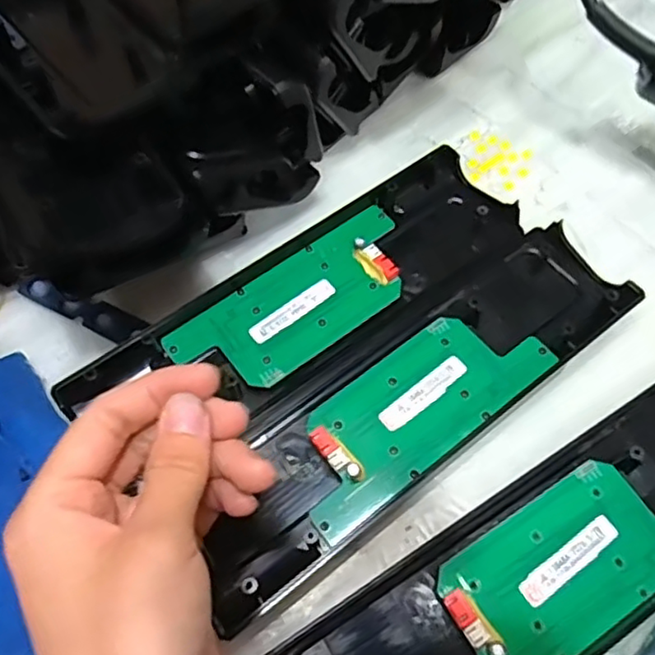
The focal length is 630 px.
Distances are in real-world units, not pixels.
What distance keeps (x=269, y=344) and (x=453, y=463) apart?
0.105 meters

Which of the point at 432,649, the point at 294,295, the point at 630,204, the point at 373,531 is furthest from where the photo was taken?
the point at 630,204

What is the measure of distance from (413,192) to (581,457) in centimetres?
17.0

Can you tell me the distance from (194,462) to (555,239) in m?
0.229

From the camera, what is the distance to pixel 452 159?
36.2 cm

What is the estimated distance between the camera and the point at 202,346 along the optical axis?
12.32 inches

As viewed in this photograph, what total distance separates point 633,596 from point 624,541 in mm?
21

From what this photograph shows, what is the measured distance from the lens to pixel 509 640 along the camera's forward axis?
24.6 centimetres

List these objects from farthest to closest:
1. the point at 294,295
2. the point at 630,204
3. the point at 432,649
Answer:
1. the point at 630,204
2. the point at 294,295
3. the point at 432,649

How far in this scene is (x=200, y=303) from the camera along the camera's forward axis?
0.325 metres

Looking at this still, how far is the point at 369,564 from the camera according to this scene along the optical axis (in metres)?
0.269

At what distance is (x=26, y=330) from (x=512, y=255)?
10.28 inches

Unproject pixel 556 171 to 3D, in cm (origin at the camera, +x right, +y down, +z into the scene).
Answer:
(13.5, -9.2, 37.1)

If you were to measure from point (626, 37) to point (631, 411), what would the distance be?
0.185m

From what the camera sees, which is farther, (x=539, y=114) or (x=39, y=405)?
(x=539, y=114)

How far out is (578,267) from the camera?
0.333 m

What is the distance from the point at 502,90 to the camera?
406mm

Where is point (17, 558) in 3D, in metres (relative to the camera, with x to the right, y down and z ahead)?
(-0.093, 0.069, 0.188)

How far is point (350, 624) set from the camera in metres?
0.255

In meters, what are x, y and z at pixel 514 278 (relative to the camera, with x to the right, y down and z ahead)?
(0.100, -0.026, 0.336)

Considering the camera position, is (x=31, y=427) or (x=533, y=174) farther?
(x=533, y=174)

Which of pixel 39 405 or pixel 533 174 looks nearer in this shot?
pixel 39 405

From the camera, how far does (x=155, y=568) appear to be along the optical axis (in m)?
0.178
